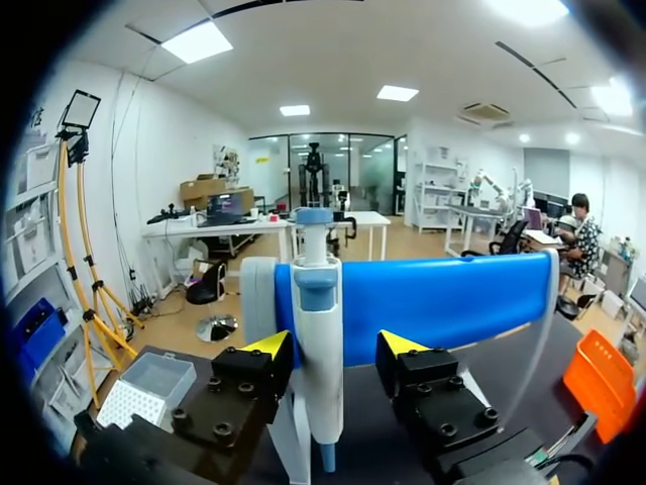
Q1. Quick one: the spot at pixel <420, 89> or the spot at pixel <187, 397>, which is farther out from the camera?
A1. spot at pixel <420, 89>

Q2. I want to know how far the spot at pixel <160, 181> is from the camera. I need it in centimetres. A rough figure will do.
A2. 194

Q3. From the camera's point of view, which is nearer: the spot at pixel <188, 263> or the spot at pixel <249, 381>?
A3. spot at pixel <249, 381>

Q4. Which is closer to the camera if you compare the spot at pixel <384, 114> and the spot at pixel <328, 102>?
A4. spot at pixel <328, 102>

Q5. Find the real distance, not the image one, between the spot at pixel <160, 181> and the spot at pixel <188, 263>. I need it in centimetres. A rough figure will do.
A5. 114

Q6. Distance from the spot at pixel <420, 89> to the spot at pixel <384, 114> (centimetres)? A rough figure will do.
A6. 167

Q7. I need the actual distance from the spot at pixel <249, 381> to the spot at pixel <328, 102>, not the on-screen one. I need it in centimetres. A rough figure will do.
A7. 449

